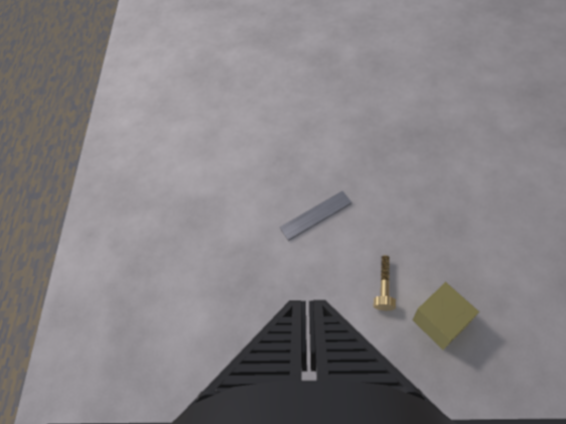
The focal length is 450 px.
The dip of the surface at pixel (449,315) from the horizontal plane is 0°.
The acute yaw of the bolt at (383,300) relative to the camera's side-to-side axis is 83°.
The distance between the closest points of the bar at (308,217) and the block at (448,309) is 119 millimetres.
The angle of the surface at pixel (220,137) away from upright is 90°.
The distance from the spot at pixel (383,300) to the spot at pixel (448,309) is 53 millimetres.
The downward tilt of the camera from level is 60°.
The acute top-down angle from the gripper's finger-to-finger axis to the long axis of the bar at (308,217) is 31°.
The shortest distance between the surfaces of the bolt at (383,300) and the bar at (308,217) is 65 millimetres.
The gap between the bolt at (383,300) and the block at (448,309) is 16 millimetres.
